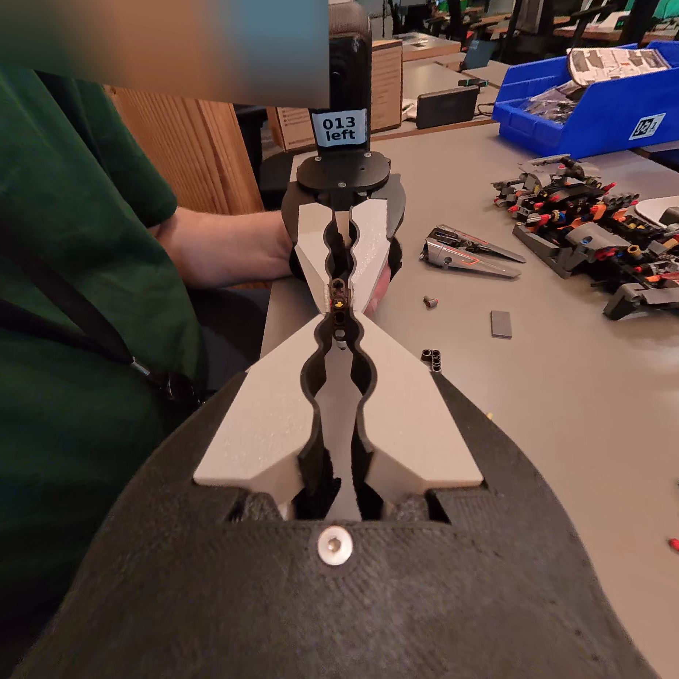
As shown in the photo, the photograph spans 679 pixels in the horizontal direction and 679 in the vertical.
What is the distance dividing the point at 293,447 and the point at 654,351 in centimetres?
31.4

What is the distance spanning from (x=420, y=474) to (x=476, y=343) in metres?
0.23

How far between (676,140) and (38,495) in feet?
2.97

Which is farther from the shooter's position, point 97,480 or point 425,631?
point 97,480

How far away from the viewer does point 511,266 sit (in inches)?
13.00

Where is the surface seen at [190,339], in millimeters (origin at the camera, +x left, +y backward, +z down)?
(143, -280, 0)

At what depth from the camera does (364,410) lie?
8.0 cm

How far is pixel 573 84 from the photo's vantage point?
0.54 m

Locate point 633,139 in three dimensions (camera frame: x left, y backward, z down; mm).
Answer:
(-478, -483, -323)

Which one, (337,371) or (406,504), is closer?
(406,504)

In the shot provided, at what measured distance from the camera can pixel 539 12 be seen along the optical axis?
1.18 metres

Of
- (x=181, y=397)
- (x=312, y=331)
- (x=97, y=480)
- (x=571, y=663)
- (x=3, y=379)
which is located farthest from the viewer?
(x=181, y=397)

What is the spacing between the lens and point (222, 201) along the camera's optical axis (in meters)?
0.68

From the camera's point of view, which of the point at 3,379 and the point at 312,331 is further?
the point at 3,379

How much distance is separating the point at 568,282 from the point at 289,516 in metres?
0.34

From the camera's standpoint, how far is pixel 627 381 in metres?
0.22

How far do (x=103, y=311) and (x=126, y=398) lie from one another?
65 millimetres

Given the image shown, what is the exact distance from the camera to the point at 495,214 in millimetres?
407

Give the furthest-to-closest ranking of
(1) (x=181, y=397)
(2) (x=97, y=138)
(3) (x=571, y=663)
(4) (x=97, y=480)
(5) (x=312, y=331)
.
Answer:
1. (2) (x=97, y=138)
2. (1) (x=181, y=397)
3. (4) (x=97, y=480)
4. (5) (x=312, y=331)
5. (3) (x=571, y=663)

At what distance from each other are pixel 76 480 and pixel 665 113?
2.753ft

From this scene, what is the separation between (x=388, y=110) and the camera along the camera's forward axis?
67.5 centimetres

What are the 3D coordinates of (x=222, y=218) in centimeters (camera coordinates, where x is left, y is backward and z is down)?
(14.1, -35.3, -14.3)

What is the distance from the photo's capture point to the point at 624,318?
26.3 centimetres
